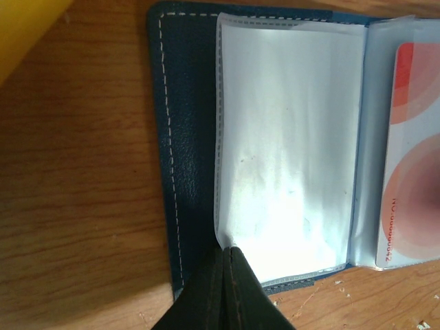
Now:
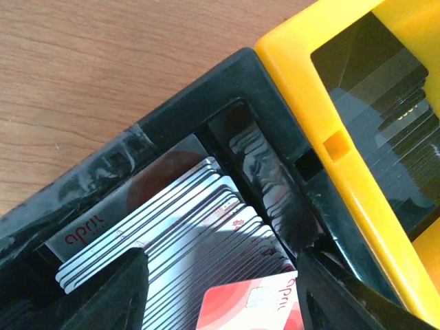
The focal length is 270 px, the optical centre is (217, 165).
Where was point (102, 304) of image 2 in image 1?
on the gripper
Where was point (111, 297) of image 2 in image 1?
on the gripper
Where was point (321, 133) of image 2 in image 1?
out of view
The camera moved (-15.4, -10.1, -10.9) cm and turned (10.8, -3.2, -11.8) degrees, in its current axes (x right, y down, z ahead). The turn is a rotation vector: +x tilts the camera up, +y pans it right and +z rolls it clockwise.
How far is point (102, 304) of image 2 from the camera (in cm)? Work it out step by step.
Same point in image 1: it moves with the camera, so can't triangulate
Depth ~ 6.5 cm
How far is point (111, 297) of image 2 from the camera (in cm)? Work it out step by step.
Same point in image 1: it moves with the camera, so can't triangulate
Depth ~ 6.9 cm
